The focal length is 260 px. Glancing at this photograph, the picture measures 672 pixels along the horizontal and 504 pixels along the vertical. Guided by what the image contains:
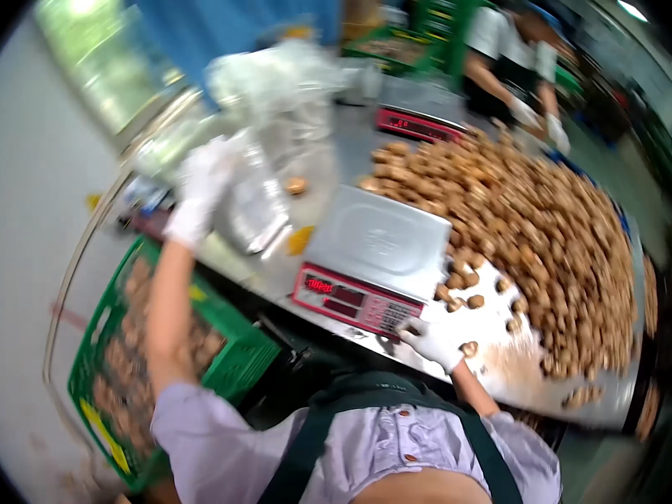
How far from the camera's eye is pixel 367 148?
0.88 m

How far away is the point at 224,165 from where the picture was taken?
1.220 feet

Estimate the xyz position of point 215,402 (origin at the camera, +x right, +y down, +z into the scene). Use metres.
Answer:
(-0.149, 0.183, 0.252)

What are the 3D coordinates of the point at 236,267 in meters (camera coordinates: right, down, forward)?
(-0.279, 0.043, 0.683)

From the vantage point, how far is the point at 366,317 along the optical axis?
57.2 centimetres

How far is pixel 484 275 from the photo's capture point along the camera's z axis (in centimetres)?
61.9

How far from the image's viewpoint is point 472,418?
0.25 meters

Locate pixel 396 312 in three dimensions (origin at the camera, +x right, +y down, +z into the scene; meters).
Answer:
(0.135, 0.135, 0.555)

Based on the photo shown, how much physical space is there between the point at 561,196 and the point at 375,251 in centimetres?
56.2

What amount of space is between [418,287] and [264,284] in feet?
1.26

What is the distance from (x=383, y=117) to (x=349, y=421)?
2.929 feet

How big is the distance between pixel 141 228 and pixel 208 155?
27.30 inches

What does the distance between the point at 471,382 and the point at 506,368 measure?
287 millimetres

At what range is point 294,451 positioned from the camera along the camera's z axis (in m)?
0.21

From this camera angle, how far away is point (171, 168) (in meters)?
0.36

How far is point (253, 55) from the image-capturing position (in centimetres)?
43.2

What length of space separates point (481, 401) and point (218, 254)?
74.9 centimetres

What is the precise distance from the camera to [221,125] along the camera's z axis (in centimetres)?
49.2
